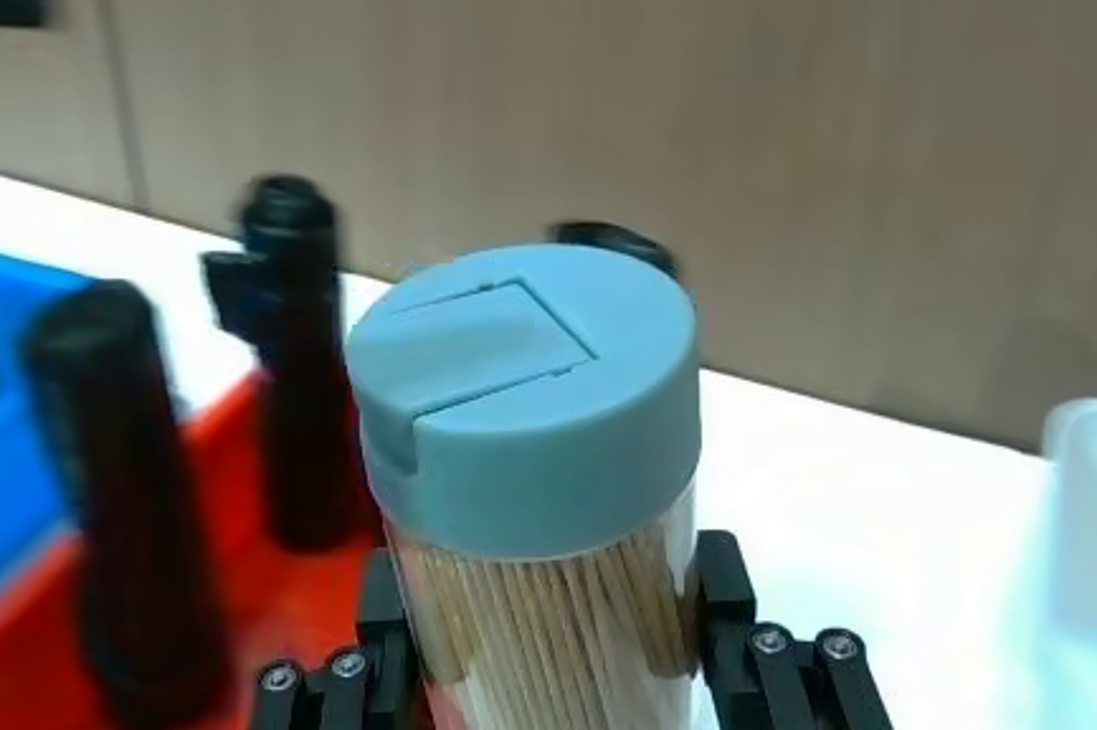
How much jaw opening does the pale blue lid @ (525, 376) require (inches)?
1.6

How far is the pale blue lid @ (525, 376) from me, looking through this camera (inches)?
4.6

